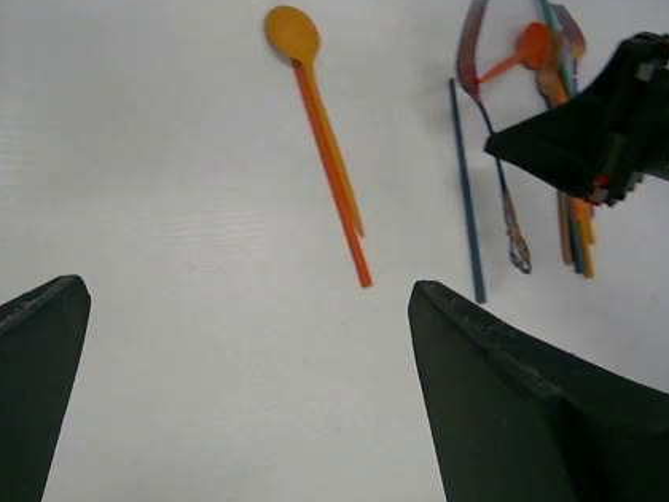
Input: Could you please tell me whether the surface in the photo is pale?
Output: Yes, it is.
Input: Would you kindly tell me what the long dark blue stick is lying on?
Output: The white surface.
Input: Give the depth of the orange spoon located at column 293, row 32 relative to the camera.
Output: 43.5 centimetres
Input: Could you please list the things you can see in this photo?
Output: There are spoons, a fork, thin coloured sticks and dark gripper parts over a white surface.
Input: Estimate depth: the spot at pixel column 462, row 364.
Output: 11.4 centimetres
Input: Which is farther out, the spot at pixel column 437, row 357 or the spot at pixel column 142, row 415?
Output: the spot at pixel column 142, row 415
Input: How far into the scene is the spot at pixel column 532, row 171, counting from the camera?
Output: 43.5 centimetres
